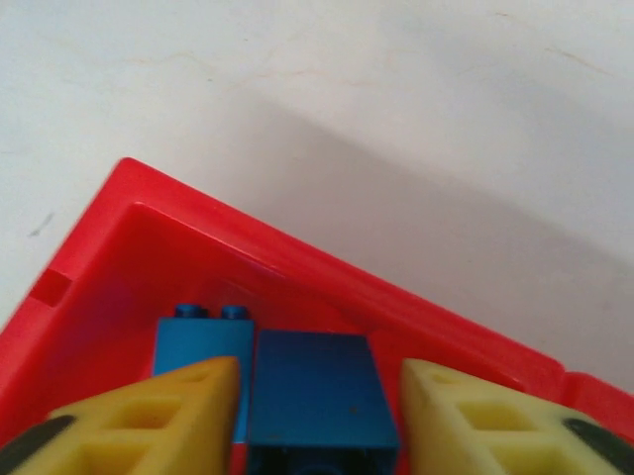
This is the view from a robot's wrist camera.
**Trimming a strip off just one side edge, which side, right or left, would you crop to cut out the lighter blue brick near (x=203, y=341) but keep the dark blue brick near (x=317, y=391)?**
Left.

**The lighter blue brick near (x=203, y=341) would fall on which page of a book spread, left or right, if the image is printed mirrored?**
Right.

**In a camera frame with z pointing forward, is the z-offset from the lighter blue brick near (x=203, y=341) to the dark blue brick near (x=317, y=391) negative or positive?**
Negative.

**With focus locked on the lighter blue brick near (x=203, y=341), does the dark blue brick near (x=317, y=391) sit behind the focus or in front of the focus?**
In front of the focus.

